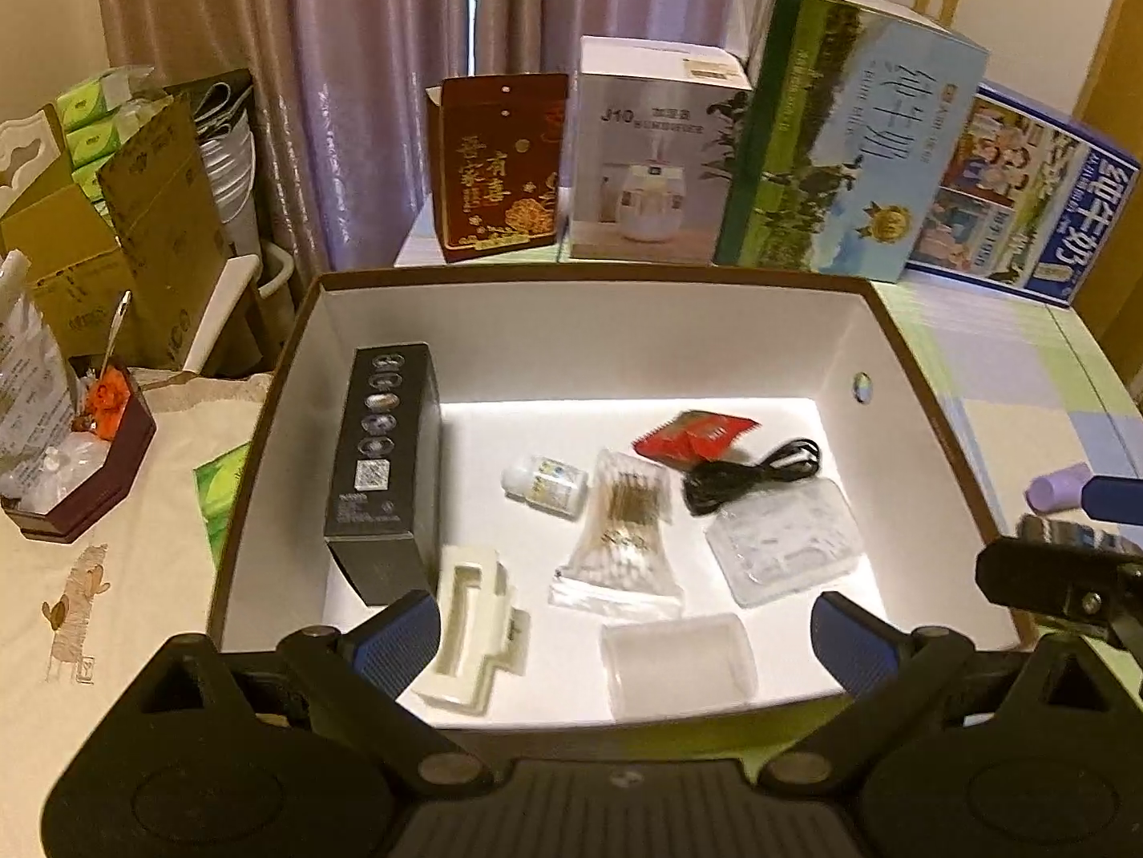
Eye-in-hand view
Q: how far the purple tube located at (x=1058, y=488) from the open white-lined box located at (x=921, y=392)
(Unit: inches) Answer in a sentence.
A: The 3D distance between the purple tube and the open white-lined box located at (x=921, y=392) comes to 8 in.
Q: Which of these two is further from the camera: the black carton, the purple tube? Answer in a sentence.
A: Between the black carton and the purple tube, the more distant from the lens is the purple tube.
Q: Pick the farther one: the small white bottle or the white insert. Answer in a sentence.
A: For the small white bottle versus the white insert, the deeper object is the small white bottle.
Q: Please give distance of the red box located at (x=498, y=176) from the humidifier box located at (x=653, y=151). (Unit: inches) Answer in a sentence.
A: The Euclidean distance from the red box located at (x=498, y=176) to the humidifier box located at (x=653, y=151) measures 5 in.
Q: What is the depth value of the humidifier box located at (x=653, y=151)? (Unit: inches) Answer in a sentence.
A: The distance between the camera and the humidifier box located at (x=653, y=151) comes out to 17 in.
